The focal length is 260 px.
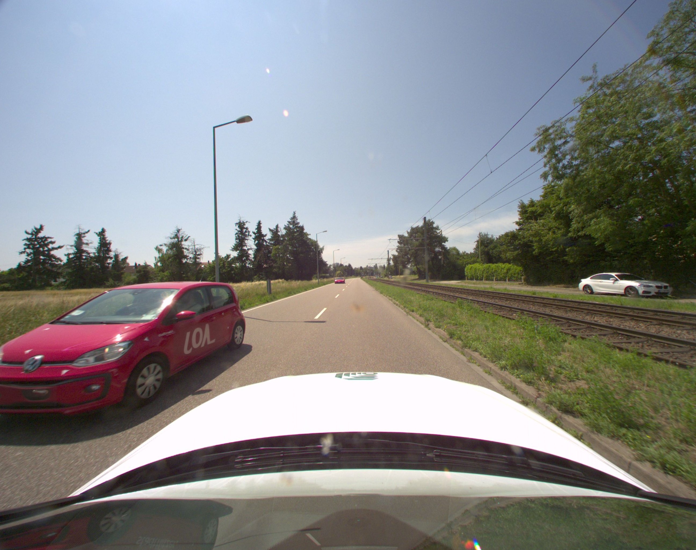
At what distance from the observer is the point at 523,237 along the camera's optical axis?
87.6 feet

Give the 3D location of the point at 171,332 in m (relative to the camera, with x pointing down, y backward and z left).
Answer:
(0.87, -3.92, 2.72)

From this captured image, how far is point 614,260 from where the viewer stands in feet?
67.2

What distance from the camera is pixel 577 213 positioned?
18.7 meters

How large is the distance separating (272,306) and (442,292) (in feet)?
46.6

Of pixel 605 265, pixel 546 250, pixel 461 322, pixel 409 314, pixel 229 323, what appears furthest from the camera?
pixel 546 250

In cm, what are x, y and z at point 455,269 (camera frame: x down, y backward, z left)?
(-86, -5860, -2310)

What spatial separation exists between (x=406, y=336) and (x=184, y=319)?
4723 mm

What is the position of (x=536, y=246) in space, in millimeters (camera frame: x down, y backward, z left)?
(-2454, -24211, -17099)

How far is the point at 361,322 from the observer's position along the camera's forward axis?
8.69 metres

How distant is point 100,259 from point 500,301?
4254 inches

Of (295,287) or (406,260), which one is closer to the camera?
(295,287)

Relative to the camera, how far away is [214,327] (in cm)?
466

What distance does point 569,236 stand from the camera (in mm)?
20983

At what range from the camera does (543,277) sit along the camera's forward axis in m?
26.7

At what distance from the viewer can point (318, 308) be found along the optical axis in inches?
484

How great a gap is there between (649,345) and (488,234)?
63268 mm

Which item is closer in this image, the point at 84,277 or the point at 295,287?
the point at 295,287

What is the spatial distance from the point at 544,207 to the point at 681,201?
10325mm

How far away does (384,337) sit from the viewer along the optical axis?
644 cm

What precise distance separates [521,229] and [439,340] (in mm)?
30397

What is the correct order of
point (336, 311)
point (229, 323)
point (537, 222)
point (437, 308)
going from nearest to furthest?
point (229, 323), point (437, 308), point (336, 311), point (537, 222)

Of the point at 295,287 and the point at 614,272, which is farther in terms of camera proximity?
the point at 295,287
